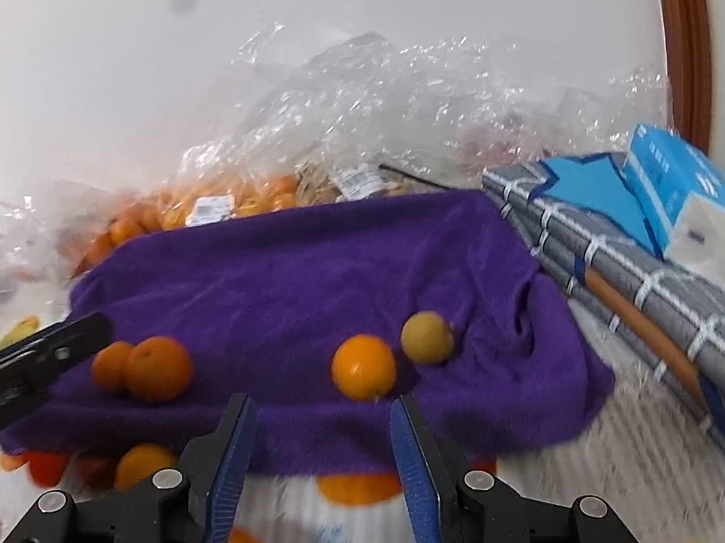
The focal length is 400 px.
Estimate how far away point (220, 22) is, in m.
0.37
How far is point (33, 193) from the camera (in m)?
0.31
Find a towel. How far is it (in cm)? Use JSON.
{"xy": [259, 298], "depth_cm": 29.0}
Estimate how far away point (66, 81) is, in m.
0.40
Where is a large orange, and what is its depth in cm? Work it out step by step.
Pixel: (363, 367)
Opposite edges: (331, 367), (395, 367)
Size in pixels = 395 − 331 = 64 px
Physical size ≈ 3.2 cm
Distance from the camera = focal length × physical size / size in pixels = 400 × 3.2 / 64 = 20.0 cm
